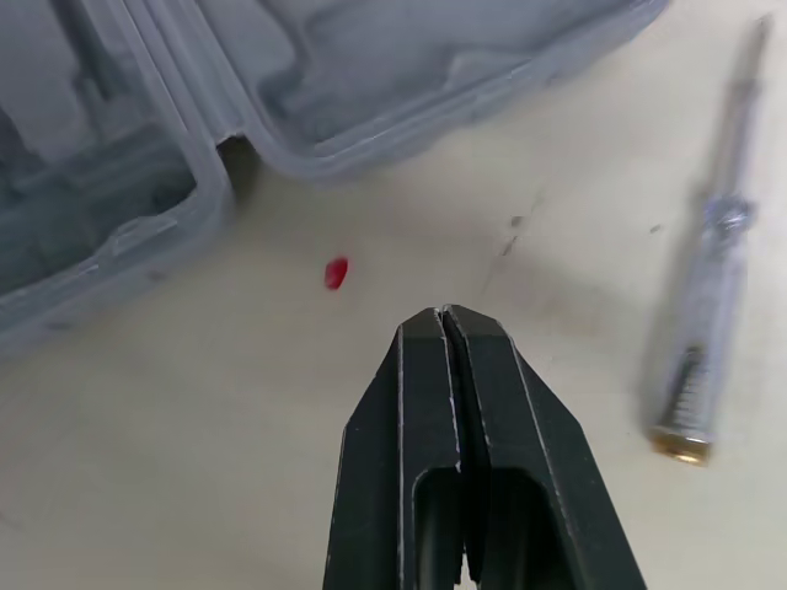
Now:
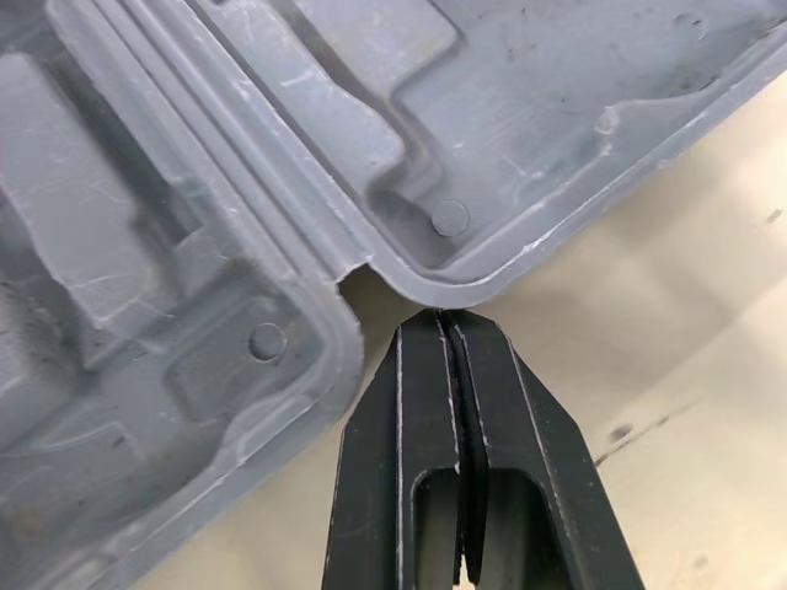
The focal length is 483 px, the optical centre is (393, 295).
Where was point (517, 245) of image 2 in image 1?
moved
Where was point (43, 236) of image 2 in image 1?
out of view
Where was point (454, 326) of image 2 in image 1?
on the gripper
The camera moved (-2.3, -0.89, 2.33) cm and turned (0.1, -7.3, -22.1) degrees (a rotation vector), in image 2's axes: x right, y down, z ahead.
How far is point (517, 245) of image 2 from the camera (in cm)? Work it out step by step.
Same point in image 1: it moved, so can't triangulate
Depth ≈ 8.8 cm
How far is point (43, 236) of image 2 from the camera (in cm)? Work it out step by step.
Same point in image 1: out of view, so can't triangulate
Depth ≈ 9.9 cm
